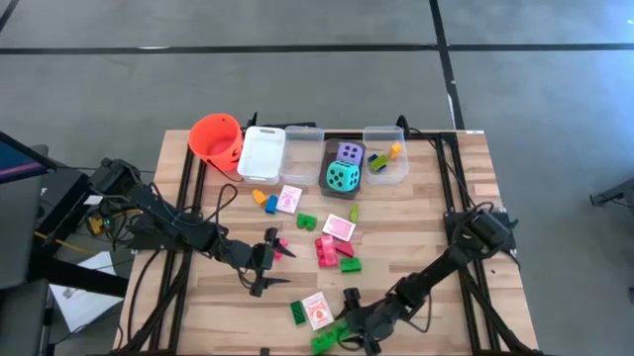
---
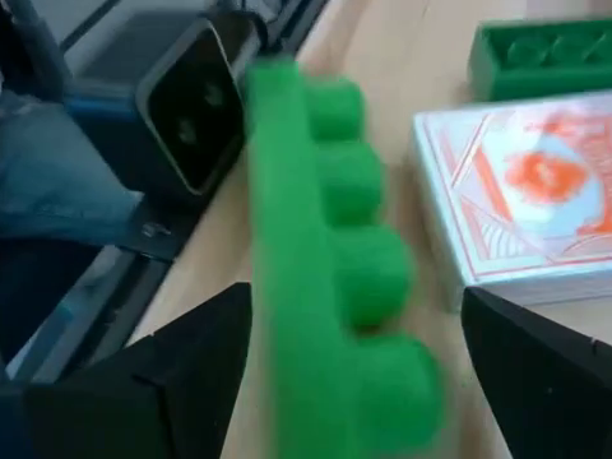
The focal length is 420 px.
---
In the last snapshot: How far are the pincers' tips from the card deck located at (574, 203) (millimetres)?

70 mm

